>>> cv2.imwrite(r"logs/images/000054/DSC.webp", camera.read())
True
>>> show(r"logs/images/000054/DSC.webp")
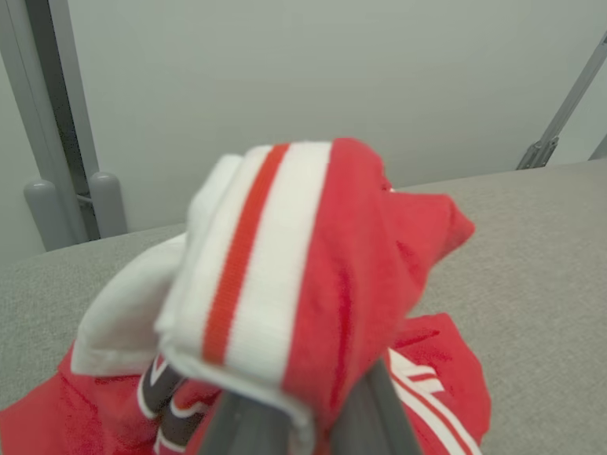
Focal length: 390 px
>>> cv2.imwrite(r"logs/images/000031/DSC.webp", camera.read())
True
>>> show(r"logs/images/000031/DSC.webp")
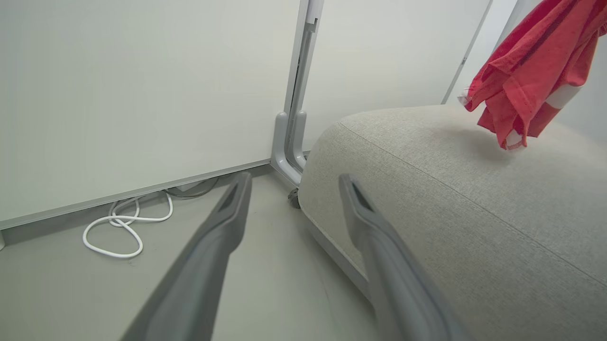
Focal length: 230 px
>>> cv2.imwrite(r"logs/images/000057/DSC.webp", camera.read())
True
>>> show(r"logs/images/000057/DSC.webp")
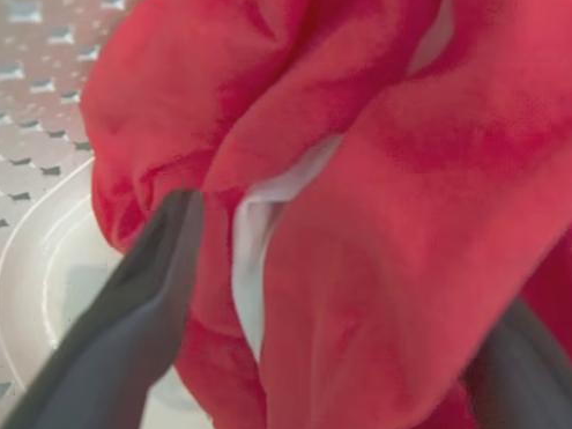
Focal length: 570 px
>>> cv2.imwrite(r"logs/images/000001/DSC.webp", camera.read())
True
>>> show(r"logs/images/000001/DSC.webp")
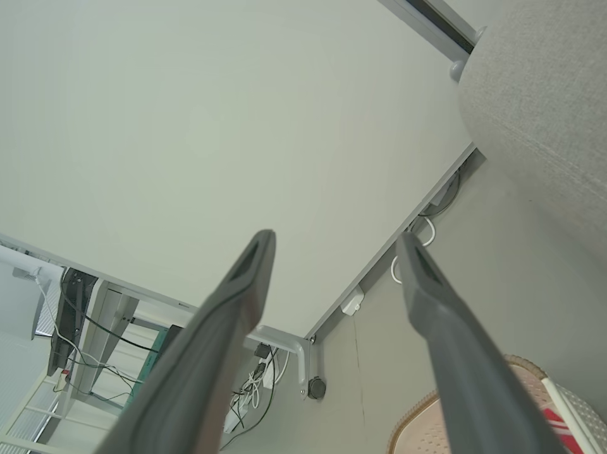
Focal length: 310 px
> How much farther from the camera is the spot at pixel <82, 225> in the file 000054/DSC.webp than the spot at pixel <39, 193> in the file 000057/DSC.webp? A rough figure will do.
40 cm
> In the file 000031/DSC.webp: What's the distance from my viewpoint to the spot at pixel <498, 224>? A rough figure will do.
Around 26 cm
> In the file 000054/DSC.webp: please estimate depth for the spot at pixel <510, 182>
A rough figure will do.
Around 48 cm
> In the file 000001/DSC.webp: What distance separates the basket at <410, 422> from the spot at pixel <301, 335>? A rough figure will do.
Around 68 cm
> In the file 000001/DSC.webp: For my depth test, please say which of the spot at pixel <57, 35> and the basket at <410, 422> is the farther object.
The spot at pixel <57, 35>
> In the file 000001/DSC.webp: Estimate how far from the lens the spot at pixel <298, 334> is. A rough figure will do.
Around 110 cm
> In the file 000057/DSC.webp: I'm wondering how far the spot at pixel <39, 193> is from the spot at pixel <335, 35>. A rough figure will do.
Around 12 cm
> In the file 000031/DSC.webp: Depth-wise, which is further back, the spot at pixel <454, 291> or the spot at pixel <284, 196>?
The spot at pixel <284, 196>
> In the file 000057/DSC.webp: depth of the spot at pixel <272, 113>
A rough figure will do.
Around 9 cm
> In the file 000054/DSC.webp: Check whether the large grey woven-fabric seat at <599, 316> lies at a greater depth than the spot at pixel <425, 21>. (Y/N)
N
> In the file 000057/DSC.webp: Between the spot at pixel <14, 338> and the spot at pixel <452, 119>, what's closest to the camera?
The spot at pixel <452, 119>
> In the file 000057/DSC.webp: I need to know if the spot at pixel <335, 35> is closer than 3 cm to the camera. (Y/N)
N
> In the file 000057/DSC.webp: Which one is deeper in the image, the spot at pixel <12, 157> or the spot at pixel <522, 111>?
The spot at pixel <12, 157>
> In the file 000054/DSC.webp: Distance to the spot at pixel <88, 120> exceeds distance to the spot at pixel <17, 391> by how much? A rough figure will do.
Around 27 cm
